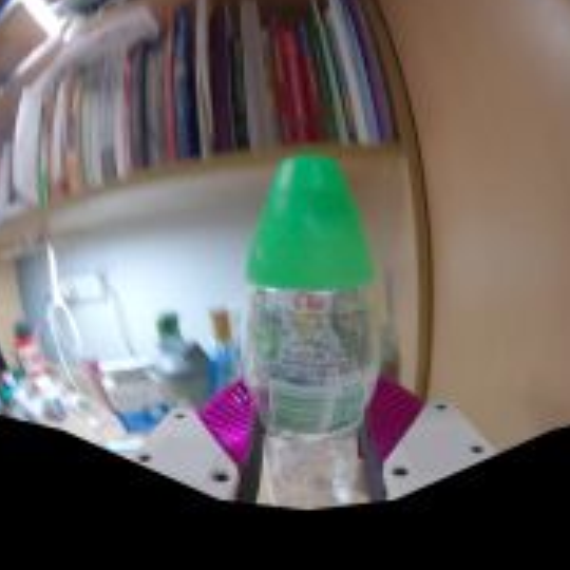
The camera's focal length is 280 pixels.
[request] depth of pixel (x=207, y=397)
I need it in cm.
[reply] Relative to the camera, pixel (x=207, y=397) sits at a depth of 41.4 centimeters.
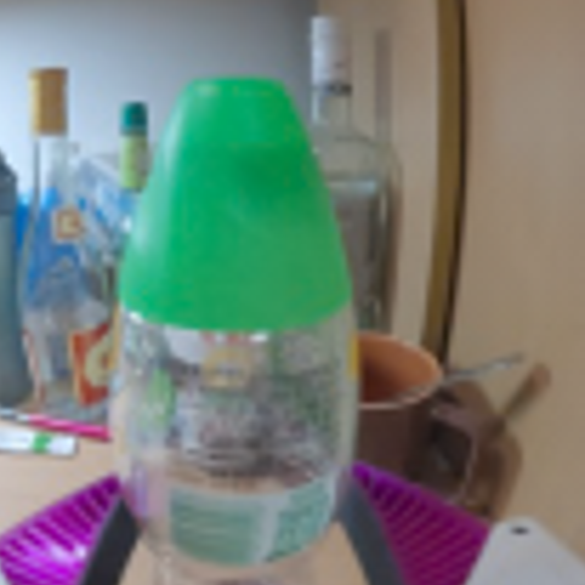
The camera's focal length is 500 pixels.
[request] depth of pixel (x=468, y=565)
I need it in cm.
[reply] Relative to the camera, pixel (x=468, y=565) sits at a depth of 9.1 centimeters.
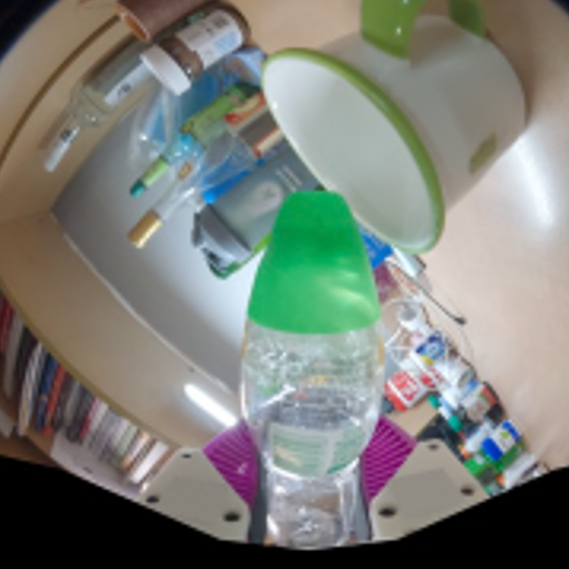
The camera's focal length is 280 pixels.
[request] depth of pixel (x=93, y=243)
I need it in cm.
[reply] Relative to the camera, pixel (x=93, y=243) sits at a depth of 59.0 centimeters.
